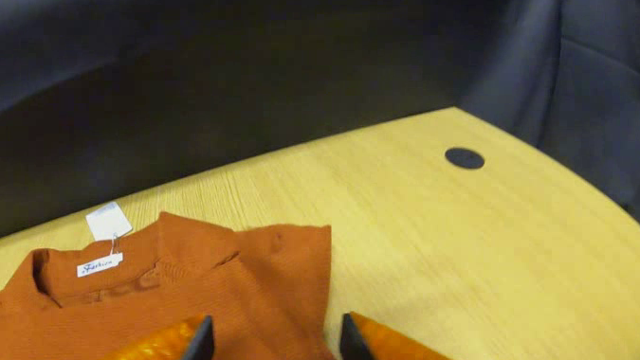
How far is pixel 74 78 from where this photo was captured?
20.6 cm

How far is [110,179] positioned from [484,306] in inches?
16.01

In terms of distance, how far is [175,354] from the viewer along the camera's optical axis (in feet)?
0.305

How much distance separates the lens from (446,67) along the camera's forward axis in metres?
0.406

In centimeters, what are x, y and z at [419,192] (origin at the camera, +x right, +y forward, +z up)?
(10.4, 30.3, -1.4)

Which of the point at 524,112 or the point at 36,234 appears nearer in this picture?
the point at 36,234

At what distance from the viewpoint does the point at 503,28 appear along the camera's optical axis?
407mm

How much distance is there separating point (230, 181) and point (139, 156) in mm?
110

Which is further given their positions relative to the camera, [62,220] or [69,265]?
[62,220]

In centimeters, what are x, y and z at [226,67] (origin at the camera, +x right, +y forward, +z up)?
(-9.1, 27.8, 13.1)

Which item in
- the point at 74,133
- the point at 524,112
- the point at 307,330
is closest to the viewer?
the point at 307,330

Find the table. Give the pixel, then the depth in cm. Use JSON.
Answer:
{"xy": [495, 251], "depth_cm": 24.0}

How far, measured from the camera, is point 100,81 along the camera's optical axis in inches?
8.73

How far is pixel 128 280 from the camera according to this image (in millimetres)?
210

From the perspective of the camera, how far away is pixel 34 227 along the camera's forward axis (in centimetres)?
26.1

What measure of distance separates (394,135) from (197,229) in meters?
0.285

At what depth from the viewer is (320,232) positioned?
0.860 ft

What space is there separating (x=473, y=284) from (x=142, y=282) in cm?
27.7
